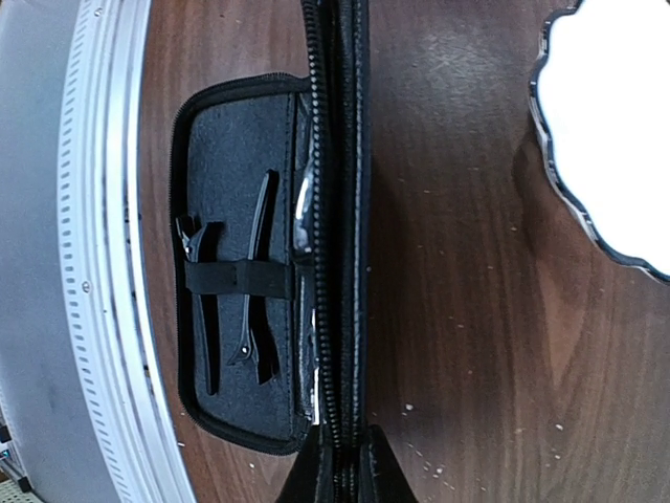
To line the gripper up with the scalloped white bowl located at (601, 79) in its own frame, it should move 10.8 cm to the right and 10.9 cm up.
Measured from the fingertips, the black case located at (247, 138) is 16.3 cm away.
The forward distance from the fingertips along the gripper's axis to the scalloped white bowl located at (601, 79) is 6.6 cm.
